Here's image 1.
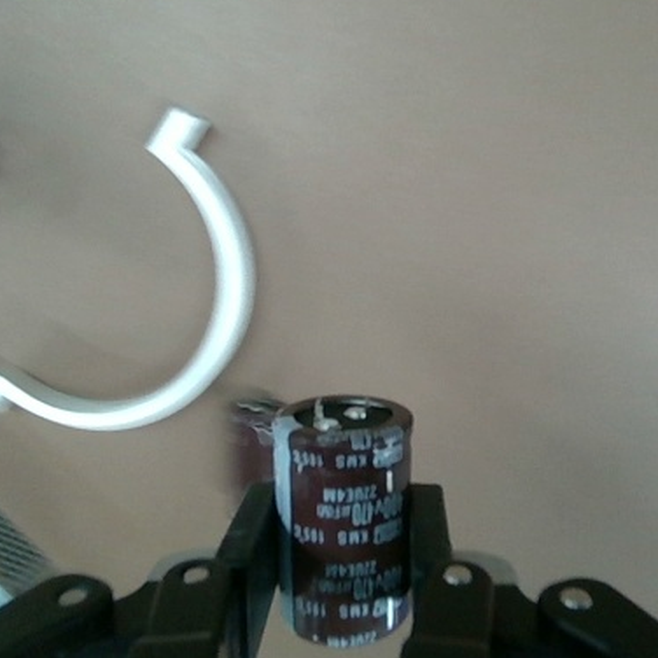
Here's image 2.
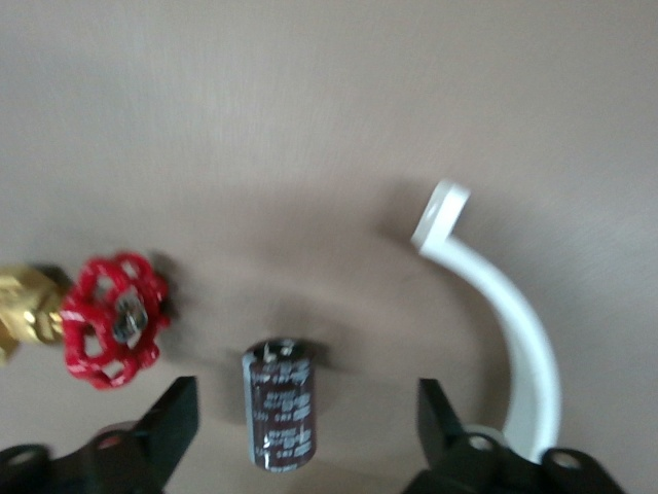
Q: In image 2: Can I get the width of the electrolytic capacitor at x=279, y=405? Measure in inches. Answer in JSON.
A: {"result_in": 1.1}
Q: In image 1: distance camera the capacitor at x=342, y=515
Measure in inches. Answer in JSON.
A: {"result_in": 5.3}
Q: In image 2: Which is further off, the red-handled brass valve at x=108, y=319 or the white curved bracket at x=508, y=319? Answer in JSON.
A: {"result": "white curved bracket"}
